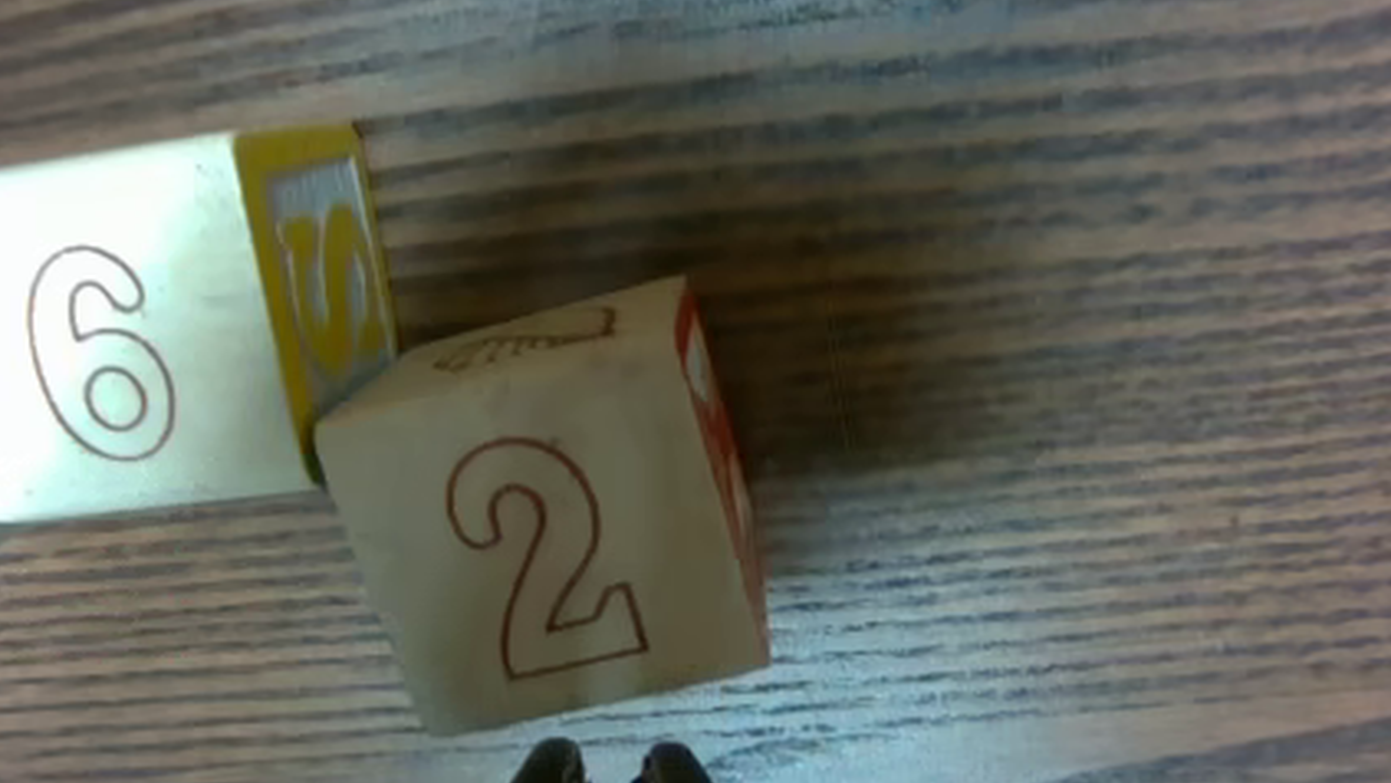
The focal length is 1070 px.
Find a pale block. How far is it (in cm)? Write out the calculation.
Pixel: (143, 281)
Edge pixels: (120, 153), (177, 503)
Size in the image = √((177 - 120)² + (503 - 153)²) = 355 px
Actual size ≈ 2.8 cm
Depth = focal length · actual size / size in the image = 1070 · 2.8 / 355 = 8.4 cm
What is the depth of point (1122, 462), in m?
0.109
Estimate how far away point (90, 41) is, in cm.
10.9
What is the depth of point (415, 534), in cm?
8.5
